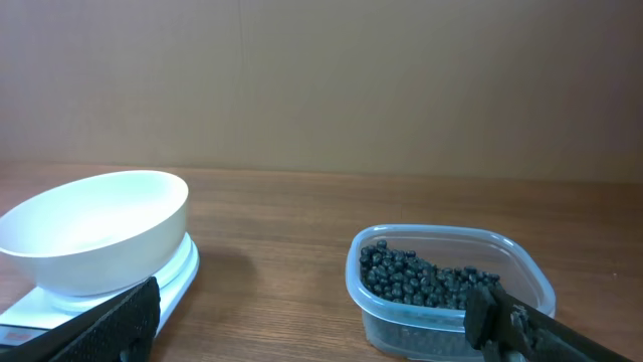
the white bowl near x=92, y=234 side-to-side offset from the fingertips ... Left by 26.0 cm.
the white scale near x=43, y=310 position wrt fingertips ... Left by 26.0 cm, down by 16.6 cm, forward by 15.2 cm.
the white bowl along-axis distance ahead of gripper ... 23.8 cm.
